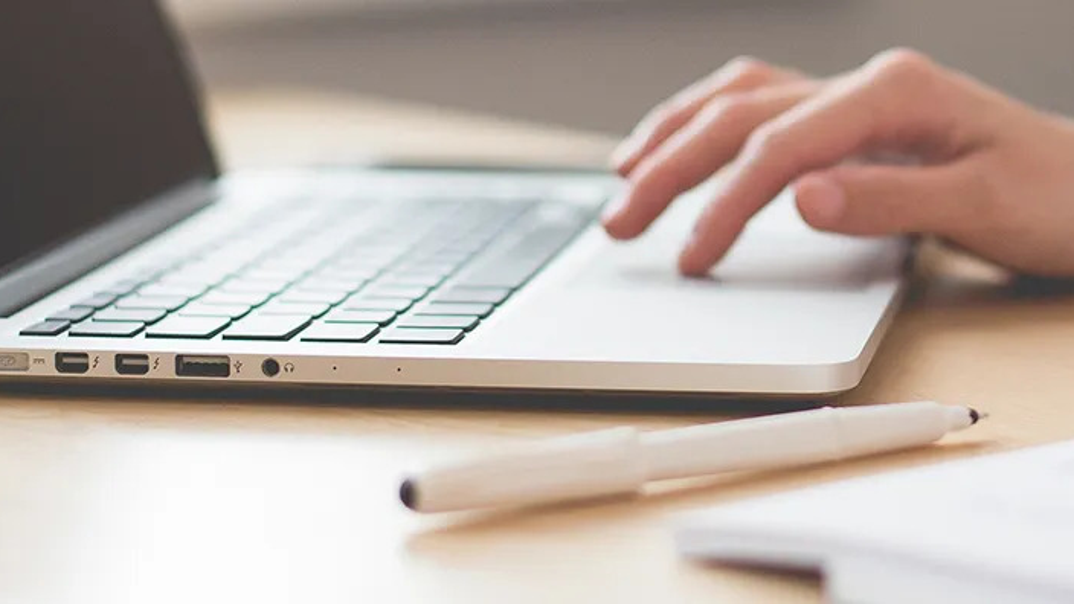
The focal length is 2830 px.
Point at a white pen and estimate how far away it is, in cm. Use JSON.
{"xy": [675, 452], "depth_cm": 57.6}
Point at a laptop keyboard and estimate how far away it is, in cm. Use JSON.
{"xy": [336, 276], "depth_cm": 74.1}
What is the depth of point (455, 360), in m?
0.643
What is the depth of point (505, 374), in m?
0.641
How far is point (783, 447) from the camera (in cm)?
58.4
